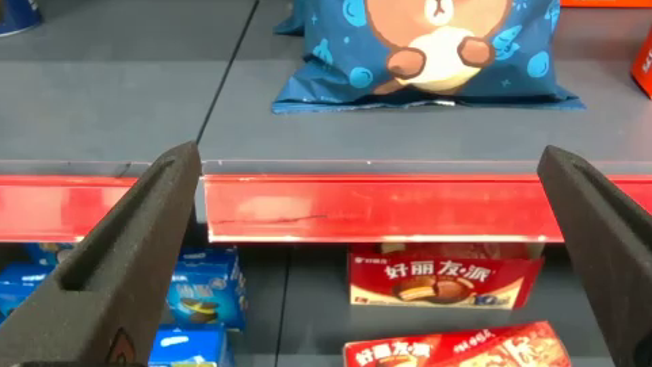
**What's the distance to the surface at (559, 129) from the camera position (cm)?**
28 centimetres

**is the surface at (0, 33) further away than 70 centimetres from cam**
nope

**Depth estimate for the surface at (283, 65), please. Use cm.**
36 centimetres

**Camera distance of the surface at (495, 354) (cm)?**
48 centimetres

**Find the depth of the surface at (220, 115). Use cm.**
31 centimetres

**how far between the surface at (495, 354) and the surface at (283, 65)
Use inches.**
15 inches

